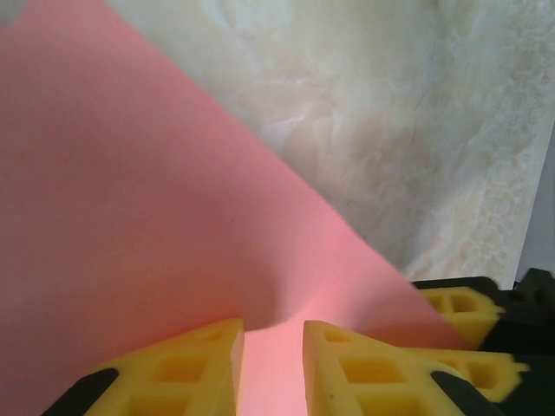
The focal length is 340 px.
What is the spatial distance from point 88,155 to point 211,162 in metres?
0.03

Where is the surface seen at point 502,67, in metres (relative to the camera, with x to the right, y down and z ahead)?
(0.177, -0.110, 0.259)

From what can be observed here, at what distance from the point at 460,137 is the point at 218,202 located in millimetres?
202

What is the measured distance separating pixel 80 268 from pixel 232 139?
0.180 ft

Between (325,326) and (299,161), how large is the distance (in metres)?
0.07

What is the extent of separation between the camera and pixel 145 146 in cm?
8.8

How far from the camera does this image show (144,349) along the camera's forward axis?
0.07 meters

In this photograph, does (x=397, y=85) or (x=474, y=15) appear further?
(x=474, y=15)

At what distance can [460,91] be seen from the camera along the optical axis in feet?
0.70

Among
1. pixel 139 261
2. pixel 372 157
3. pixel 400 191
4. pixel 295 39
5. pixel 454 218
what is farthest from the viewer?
pixel 454 218

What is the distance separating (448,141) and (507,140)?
0.468ft

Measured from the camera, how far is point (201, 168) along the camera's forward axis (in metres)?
0.10

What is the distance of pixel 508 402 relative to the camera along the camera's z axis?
9.8 cm

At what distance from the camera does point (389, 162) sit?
0.18 meters

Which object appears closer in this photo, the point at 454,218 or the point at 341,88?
the point at 341,88

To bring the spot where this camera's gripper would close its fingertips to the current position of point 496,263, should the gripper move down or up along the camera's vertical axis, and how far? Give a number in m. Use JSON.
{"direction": "down", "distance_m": 0.029}

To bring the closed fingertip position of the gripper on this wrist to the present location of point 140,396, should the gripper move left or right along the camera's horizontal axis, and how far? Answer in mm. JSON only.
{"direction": "left", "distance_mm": 23}

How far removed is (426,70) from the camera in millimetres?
180

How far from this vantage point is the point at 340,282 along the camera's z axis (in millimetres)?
141

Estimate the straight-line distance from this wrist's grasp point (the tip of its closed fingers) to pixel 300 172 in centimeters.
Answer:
6.2

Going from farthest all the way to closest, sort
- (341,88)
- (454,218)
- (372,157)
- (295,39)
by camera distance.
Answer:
1. (454,218)
2. (372,157)
3. (341,88)
4. (295,39)

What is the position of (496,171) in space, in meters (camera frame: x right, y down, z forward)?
(0.208, -0.037, 0.313)

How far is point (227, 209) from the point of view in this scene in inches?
4.21

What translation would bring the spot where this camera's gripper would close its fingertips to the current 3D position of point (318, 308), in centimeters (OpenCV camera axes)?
(1.8, 0.5, 4.2)

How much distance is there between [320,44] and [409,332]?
4.62 inches

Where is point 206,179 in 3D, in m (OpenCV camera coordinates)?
(-0.019, -0.009, 0.101)
